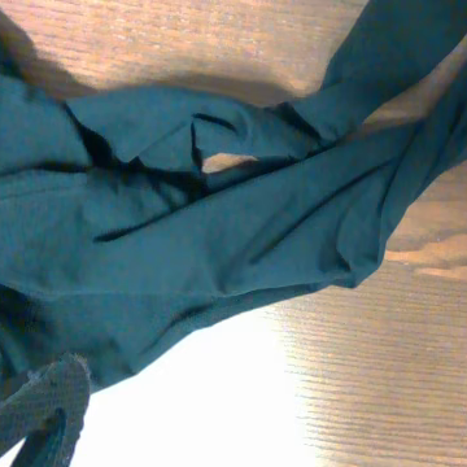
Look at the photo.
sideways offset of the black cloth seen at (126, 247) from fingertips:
11.2 centimeters to the left.
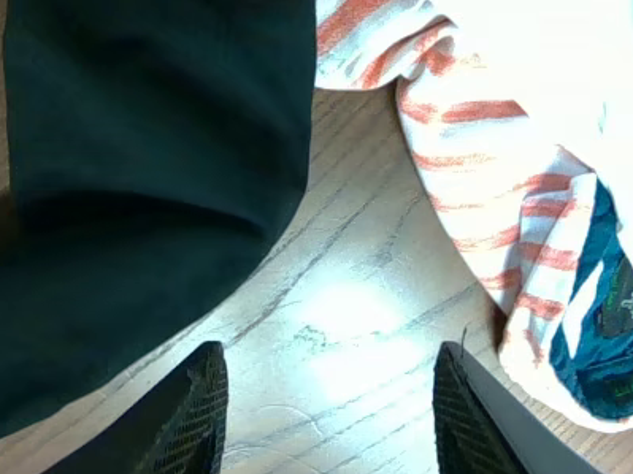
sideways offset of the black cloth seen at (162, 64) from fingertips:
5.4 centimeters to the left.
